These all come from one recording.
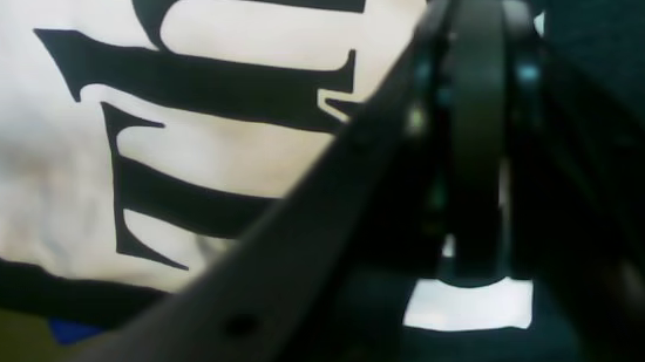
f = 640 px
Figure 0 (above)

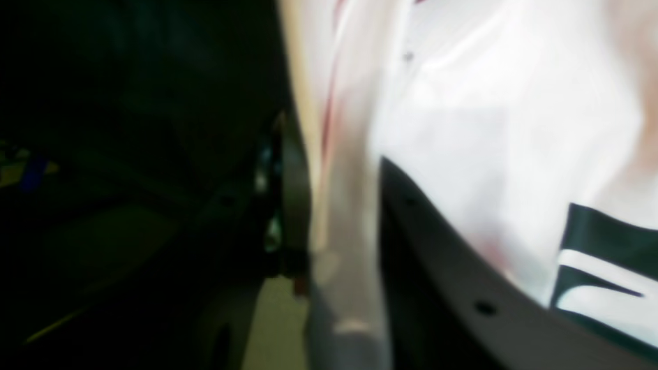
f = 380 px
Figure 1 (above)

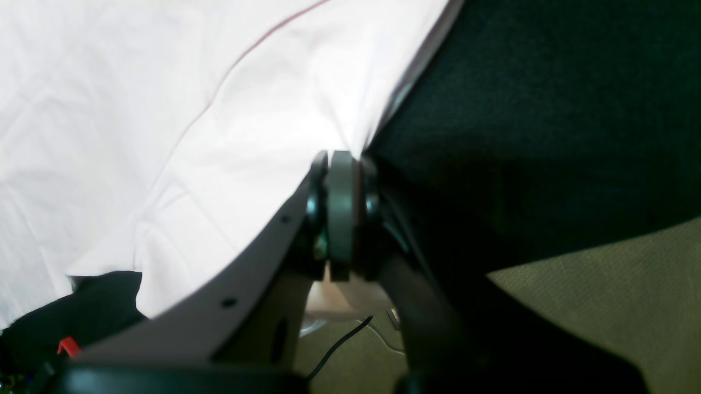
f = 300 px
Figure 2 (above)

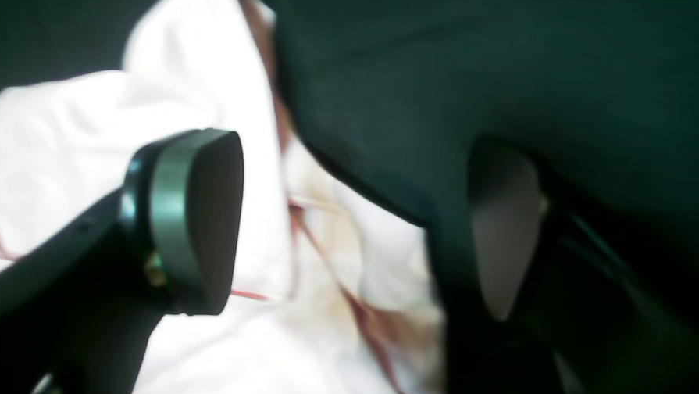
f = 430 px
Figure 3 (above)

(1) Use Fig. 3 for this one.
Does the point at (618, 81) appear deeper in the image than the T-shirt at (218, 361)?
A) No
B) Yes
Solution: A
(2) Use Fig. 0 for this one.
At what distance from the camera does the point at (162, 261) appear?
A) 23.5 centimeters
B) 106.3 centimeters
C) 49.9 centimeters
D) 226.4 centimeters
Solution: A
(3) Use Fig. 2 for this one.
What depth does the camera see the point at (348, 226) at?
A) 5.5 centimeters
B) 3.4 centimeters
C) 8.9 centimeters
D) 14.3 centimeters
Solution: C
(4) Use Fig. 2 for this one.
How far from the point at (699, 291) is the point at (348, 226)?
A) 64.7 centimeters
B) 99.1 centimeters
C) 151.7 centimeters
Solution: B
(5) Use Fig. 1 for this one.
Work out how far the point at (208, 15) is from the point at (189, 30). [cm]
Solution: 1.9 centimeters
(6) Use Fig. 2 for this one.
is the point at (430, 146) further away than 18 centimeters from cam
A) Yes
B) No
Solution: B
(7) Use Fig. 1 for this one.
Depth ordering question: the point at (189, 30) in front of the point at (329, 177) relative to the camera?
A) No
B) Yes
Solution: A
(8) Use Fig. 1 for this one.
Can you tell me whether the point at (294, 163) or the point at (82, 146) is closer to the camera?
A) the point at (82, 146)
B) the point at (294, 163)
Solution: B
